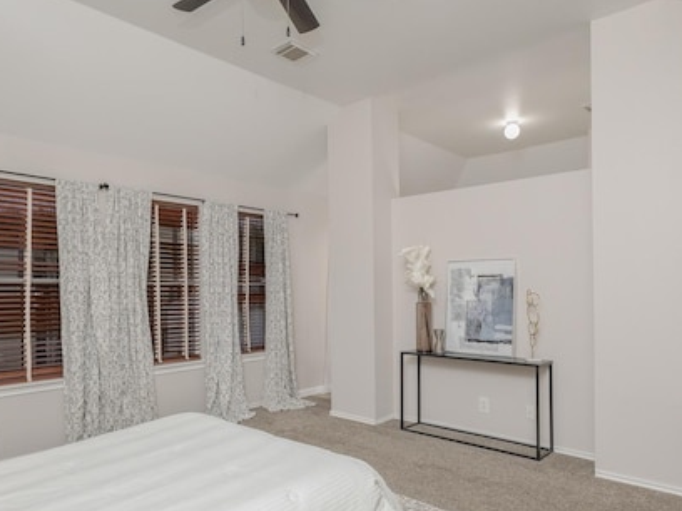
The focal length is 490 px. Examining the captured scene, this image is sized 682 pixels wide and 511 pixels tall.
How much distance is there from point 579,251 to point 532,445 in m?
1.63

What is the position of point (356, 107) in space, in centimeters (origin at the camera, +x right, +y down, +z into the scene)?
(15, -143, 497)

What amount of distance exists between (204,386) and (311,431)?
1262mm

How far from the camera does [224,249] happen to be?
5114 millimetres

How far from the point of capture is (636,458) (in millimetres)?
3219

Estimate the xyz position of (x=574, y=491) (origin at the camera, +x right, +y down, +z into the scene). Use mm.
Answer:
(1494, 1526, 3112)

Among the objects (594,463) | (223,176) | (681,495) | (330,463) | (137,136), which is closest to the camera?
(330,463)

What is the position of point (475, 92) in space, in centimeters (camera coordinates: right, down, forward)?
(122, -147, 469)

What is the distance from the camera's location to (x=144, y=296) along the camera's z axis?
4.45 m

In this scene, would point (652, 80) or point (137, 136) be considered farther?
point (137, 136)

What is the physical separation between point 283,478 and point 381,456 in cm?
215

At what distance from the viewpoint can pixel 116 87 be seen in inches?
152

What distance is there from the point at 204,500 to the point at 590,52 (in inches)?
149

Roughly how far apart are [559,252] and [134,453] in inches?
134

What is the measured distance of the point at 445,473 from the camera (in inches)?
134

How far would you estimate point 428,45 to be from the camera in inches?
150

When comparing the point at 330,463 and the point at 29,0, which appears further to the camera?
the point at 29,0

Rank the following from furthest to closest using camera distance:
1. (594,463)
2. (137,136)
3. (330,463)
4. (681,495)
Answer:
(137,136), (594,463), (681,495), (330,463)

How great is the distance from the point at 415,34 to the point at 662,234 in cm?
212

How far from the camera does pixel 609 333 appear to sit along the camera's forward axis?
3.36 meters

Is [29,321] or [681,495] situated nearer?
[681,495]

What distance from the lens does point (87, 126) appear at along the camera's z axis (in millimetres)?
4033

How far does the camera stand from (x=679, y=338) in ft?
10.2
